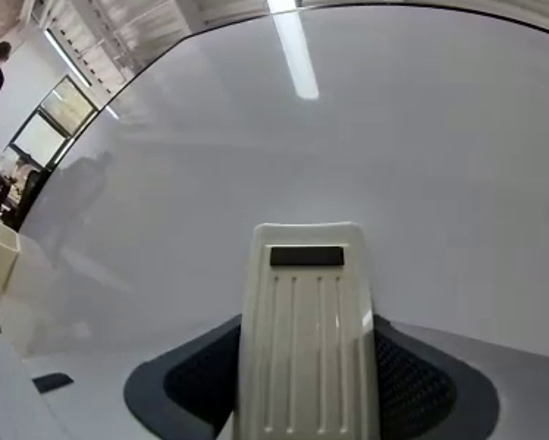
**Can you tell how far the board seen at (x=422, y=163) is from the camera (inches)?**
About 4.9 inches

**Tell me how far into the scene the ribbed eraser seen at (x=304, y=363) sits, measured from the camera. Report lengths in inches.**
About 3.0 inches

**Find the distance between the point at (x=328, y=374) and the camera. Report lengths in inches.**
About 2.9 inches

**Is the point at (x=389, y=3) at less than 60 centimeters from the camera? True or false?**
True

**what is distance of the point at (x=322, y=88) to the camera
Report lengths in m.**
About 0.195 meters

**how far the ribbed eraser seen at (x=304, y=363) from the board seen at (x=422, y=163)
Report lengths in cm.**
About 13.6 centimeters

